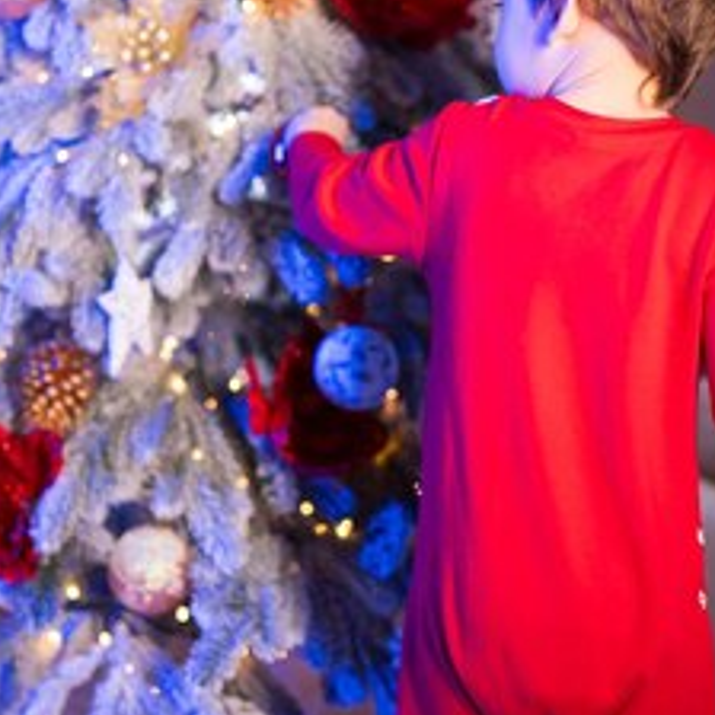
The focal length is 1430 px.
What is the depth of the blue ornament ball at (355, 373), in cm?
146.6
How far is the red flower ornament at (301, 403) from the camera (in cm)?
152.9
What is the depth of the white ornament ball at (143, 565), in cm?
152.8
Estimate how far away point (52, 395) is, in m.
1.53
